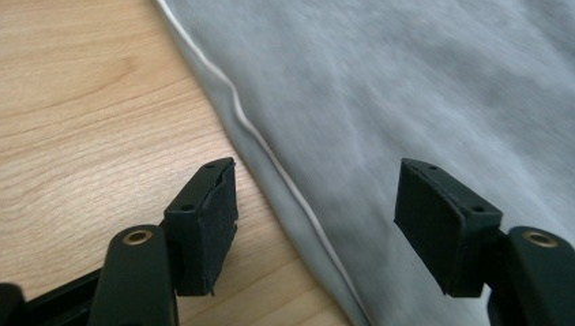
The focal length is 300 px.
Quick one: depth of the point at (359, 244), in mm? Approximately 95 mm
Estimate the distance between the camera and the point at (503, 29). Measure in mm. Approximately 162 mm
Can you tell me whether the point at (251, 120) or the point at (488, 214) is closer to the camera? The point at (488, 214)
So is the point at (83, 147) further from the camera than 50 mm, would you say? True or false? True
Assess if the point at (443, 117) is at a larger distance from the camera than the point at (562, 72). True or false? False
Between the point at (359, 244) and the point at (443, 117), what's the distance, in mm? Approximately 71 mm
